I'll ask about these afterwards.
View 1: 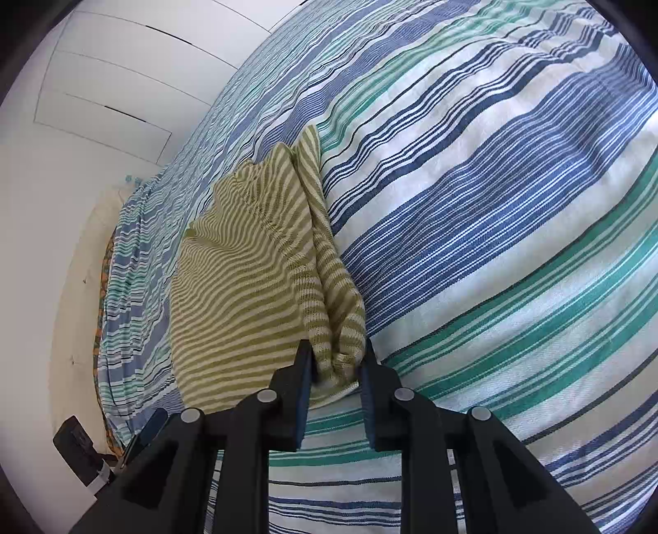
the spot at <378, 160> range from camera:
0.140 m
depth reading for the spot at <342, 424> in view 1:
0.119 m
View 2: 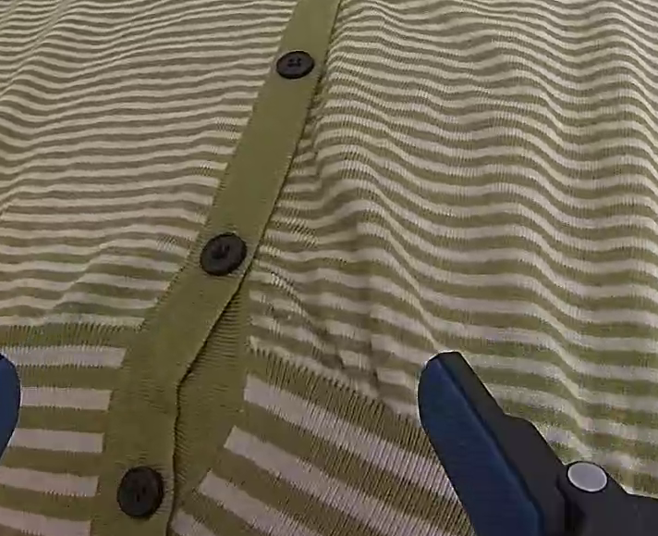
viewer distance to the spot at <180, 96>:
0.222 m
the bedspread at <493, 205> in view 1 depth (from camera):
0.092 m
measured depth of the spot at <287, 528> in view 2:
0.131 m
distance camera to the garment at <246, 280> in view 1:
0.177 m
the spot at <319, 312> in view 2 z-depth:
0.155 m
